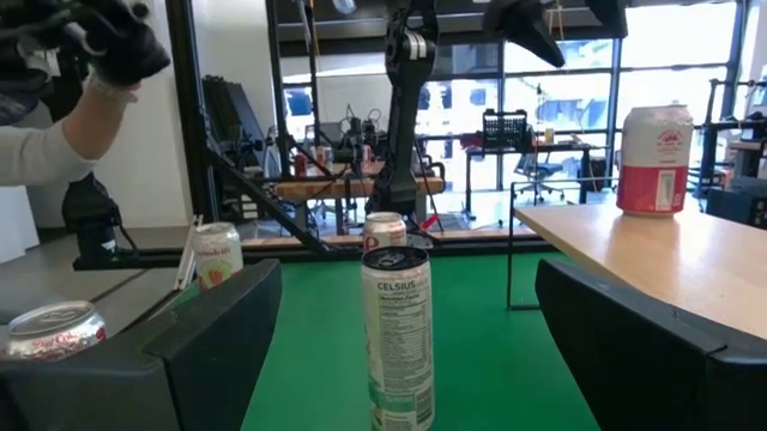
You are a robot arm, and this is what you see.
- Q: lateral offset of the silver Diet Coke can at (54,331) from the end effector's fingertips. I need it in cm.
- 26.9 cm to the left
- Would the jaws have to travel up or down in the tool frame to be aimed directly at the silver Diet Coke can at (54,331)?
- Down
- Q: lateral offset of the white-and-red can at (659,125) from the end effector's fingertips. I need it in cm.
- 27.3 cm to the right
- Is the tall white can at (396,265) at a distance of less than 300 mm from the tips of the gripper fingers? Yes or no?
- Yes
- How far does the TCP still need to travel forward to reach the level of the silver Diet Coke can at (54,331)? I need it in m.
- About 0.157 m
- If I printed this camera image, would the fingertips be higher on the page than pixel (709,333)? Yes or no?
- Yes
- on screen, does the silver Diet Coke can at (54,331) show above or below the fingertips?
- Below
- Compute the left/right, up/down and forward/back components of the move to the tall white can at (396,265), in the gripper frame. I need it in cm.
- 0.1 cm to the left, 7.4 cm down, 15.0 cm forward
